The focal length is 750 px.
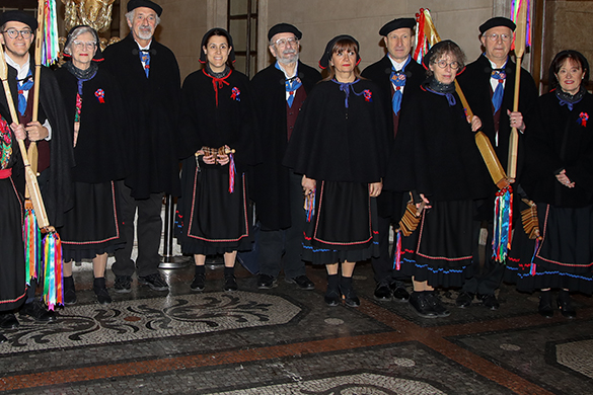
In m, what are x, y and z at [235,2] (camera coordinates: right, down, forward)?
(-0.77, -2.45, 9.23)

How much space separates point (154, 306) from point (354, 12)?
364 cm

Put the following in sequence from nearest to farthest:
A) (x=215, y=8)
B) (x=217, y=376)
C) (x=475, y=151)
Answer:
(x=217, y=376), (x=475, y=151), (x=215, y=8)

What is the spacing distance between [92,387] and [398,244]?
2.24 meters

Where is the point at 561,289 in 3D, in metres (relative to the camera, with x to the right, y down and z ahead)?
(1.60, 0.55, 4.89)

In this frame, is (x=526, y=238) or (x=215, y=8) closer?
(x=526, y=238)

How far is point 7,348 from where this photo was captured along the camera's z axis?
150 inches

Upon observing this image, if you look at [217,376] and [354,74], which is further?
[354,74]

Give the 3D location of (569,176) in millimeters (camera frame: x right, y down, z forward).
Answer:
(1624, -137, 4759)

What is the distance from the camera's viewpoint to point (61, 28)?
42.7 feet

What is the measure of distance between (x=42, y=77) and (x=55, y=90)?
0.36ft

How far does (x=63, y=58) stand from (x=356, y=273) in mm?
2668

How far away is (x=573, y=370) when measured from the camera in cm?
395

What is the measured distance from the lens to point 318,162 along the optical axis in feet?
15.7

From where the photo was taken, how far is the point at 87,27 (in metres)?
4.46

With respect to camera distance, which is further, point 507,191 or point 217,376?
point 507,191

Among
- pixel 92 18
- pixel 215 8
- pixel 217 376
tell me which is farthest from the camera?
pixel 215 8

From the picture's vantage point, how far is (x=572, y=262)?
485 centimetres

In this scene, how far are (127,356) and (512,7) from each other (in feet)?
12.1

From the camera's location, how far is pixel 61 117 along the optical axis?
420cm

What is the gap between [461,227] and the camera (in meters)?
4.75

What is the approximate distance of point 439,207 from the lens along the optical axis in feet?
15.5

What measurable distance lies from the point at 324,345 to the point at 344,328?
322 mm
